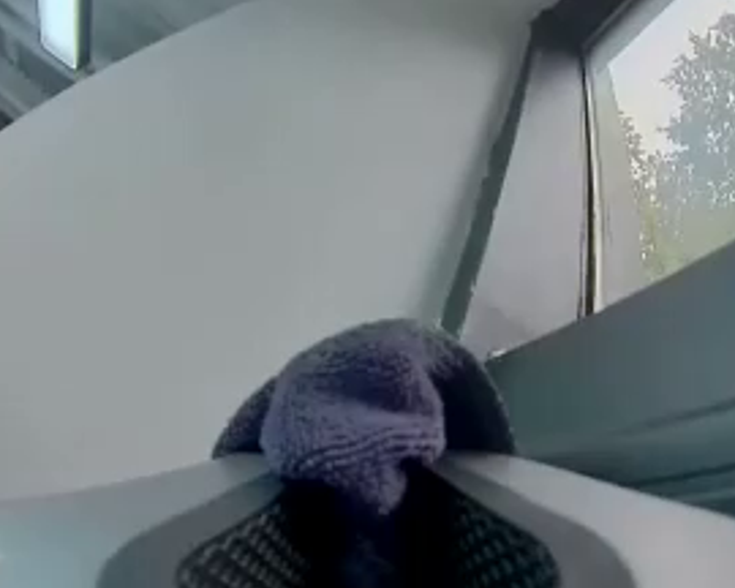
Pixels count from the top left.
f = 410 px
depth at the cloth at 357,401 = 87 millimetres
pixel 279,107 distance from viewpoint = 277 millimetres
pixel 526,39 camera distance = 627 millimetres
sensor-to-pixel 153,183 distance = 210 millimetres
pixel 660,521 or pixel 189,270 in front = Pixel 660,521
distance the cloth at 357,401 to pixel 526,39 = 776 millimetres
